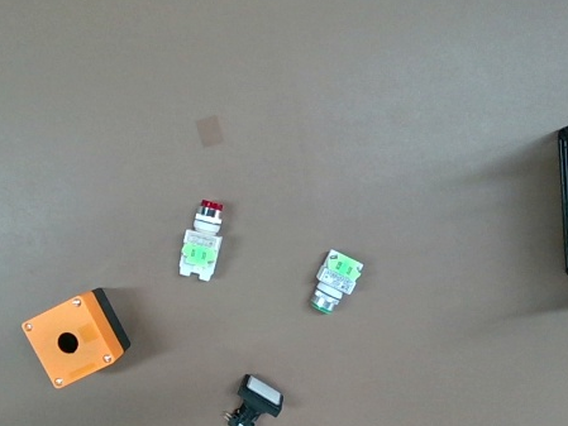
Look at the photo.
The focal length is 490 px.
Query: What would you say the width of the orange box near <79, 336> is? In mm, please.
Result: 88 mm
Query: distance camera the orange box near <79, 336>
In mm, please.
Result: 494 mm
